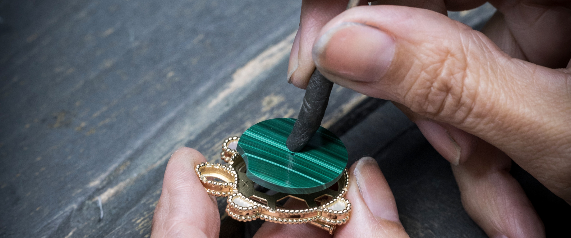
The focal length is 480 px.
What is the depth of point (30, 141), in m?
0.125
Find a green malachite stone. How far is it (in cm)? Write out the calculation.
Position in the image: (288, 162)
Opposite edges: (236, 148), (344, 168)
Span in pixels = √((344 − 236)² + (168 − 148)²) = 110 px
Physical span ≈ 2.1 cm
Distance = focal length × physical span ÷ span in pixels = 480 × 2.1 ÷ 110 = 9.2 cm
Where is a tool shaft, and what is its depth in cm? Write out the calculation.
Position in the image: (310, 112)
Opposite edges: (294, 151), (324, 76)
Span in pixels = √((324 − 294)² + (151 − 76)²) = 81 px
Physical span ≈ 1.5 cm
Distance = focal length × physical span ÷ span in pixels = 480 × 1.5 ÷ 81 = 8.9 cm
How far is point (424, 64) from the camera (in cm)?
7.8
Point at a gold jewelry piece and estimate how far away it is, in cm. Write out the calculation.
Position in the image: (267, 205)
Opposite edges: (196, 174), (348, 216)
Span in pixels = √((348 − 196)² + (216 − 174)²) = 158 px
Physical span ≈ 2.9 cm
Distance = focal length × physical span ÷ span in pixels = 480 × 2.9 ÷ 158 = 8.8 cm
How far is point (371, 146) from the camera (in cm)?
11.4
